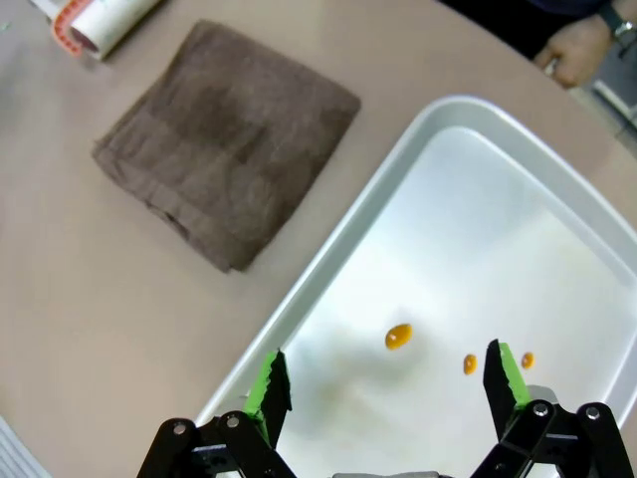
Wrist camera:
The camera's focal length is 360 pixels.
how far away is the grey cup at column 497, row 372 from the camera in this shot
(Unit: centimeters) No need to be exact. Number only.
no grey cup visible
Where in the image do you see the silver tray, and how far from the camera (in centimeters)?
column 327, row 268, 23cm
